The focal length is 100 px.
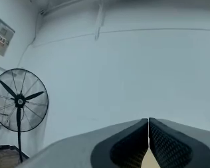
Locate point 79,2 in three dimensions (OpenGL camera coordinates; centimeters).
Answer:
(-65.7, 161.4, -177.5)

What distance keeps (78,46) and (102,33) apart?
393 millimetres

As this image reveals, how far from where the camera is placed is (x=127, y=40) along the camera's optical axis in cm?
118.7

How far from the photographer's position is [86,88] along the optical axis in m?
1.250

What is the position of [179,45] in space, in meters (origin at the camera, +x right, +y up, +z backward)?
(0.861, 0.456, -0.902)

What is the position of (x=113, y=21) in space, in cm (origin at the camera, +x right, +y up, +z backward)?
(7.0, 95.5, -138.1)

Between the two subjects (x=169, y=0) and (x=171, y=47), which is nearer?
(x=171, y=47)

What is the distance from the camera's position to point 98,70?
4.084 feet

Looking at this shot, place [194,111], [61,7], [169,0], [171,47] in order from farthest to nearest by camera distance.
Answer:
[61,7] > [169,0] > [171,47] > [194,111]

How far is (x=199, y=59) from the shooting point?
772 mm

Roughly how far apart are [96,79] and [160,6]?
4.890ft

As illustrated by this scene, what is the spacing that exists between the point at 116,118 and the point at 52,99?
923 mm

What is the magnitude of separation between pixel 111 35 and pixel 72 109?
1065 millimetres

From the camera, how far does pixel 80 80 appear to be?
1.311m

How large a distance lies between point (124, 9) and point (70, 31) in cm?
97.6

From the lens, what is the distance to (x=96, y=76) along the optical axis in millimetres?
1237

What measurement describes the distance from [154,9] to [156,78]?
113.5cm

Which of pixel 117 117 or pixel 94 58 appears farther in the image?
pixel 94 58

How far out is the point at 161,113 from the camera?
2.843ft

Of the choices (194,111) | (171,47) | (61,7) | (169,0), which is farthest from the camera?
(61,7)

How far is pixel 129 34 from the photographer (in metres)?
1.201

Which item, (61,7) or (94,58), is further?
(61,7)

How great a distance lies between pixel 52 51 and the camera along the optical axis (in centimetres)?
168.5
